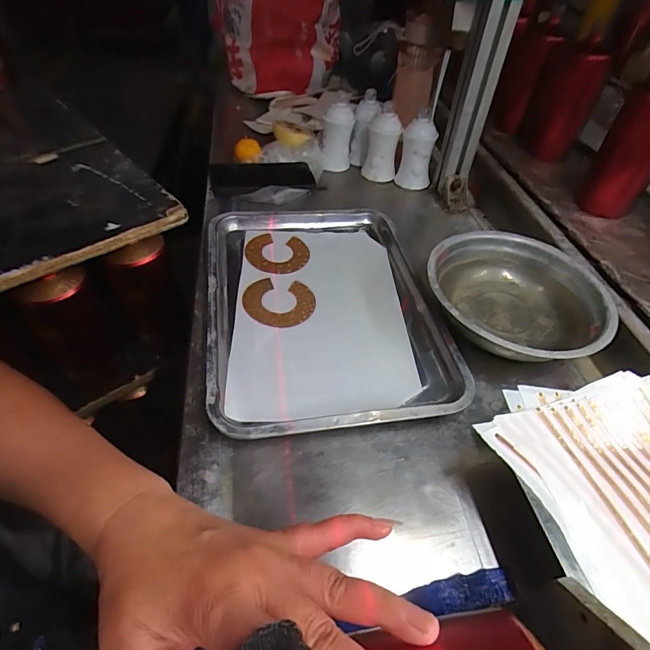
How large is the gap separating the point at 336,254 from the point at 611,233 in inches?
15.97

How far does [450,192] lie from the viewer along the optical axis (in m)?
0.686

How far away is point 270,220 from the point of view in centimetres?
58.4

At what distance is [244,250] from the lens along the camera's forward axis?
553mm

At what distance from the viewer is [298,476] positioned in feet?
1.150

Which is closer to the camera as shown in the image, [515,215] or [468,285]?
[468,285]

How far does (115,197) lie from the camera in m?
0.497

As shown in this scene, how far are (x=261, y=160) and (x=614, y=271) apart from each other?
56.1 centimetres

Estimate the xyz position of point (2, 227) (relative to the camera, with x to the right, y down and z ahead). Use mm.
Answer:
(-340, -103, 434)

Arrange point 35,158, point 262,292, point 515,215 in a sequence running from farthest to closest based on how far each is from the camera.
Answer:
point 515,215, point 35,158, point 262,292

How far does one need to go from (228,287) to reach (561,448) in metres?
0.382

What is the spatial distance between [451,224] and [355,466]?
1.432ft

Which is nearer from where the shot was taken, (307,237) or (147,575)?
(147,575)

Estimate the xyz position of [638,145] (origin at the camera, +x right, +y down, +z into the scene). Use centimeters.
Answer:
(43.1, -24.6, 56.5)

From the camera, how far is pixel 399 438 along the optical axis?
383mm

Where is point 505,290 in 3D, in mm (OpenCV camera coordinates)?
(228, -44, 520)

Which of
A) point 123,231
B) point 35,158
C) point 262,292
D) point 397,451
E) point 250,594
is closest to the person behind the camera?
point 250,594

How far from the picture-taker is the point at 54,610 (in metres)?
0.271

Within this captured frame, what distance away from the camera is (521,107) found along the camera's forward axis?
2.577 feet

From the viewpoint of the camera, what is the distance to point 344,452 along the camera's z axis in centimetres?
36.9

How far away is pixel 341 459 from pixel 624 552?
0.688 feet

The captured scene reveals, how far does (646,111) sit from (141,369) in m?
0.763

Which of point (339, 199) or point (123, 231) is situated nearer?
point (123, 231)
